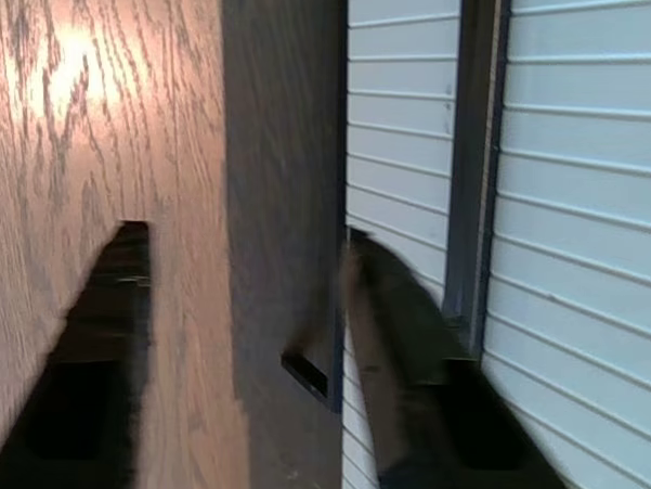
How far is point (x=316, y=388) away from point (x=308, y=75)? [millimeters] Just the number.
267
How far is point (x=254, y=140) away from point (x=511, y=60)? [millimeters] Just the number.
282
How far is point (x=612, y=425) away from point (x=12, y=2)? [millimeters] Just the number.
460
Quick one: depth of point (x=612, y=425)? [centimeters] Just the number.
33.0
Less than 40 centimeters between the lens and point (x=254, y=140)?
no
